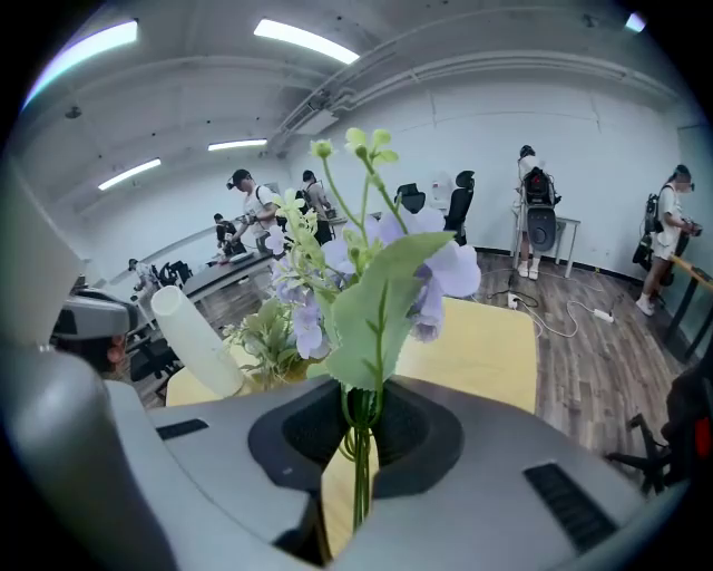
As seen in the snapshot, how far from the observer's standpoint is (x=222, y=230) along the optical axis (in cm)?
268.1

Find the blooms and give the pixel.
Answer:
(383, 262)

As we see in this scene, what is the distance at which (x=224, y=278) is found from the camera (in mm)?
1067

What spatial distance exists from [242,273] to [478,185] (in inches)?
131.92

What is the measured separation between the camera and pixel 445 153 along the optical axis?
7.191 ft

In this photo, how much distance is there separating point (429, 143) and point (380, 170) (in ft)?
3.661

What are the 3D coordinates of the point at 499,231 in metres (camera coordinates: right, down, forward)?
(2.312, -0.925, 2.195)

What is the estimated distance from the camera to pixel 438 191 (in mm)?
2407

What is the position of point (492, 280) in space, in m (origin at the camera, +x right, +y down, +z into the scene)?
(1.630, -0.094, 1.715)

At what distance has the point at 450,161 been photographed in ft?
7.219

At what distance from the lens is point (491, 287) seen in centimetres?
160.8

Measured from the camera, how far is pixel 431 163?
241.2 cm

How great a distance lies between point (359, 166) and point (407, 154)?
1168mm

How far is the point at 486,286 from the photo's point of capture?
1652mm
